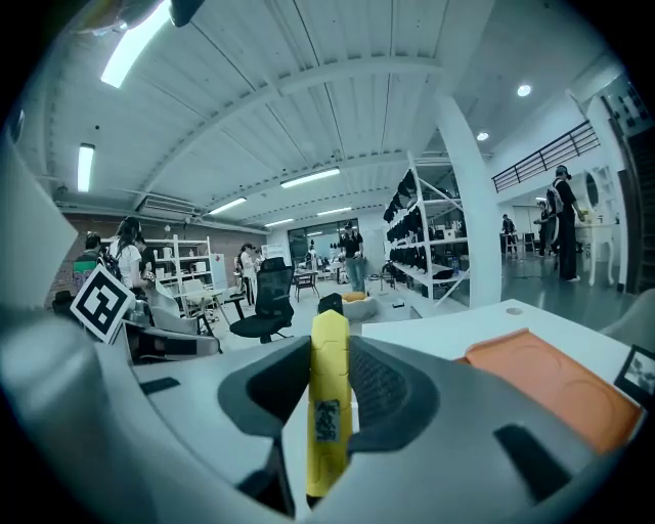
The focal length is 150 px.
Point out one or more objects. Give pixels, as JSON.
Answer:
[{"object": "knife", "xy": [330, 398]}, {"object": "orange box", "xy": [558, 384]}]

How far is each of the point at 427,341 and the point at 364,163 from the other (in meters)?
3.402

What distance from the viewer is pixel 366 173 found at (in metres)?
3.594

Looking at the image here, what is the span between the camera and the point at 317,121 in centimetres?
179.9

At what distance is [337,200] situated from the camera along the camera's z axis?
4788 millimetres

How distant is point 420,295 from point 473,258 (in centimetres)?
134.1

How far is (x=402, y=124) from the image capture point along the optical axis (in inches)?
73.97

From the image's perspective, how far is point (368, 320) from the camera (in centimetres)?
217.5

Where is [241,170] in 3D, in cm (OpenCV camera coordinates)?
(-184.9, -188.6, 265.1)

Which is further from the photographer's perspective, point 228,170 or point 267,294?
point 228,170

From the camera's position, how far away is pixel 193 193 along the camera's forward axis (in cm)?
291.2

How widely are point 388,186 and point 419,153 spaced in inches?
92.86

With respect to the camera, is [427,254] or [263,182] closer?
[427,254]

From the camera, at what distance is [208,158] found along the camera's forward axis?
77.94 inches

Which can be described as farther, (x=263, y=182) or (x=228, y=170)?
(x=263, y=182)

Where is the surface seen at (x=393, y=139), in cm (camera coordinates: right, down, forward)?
(115.7, -225.5, 229.7)

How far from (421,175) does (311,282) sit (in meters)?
3.449

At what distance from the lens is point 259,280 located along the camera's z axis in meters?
1.837
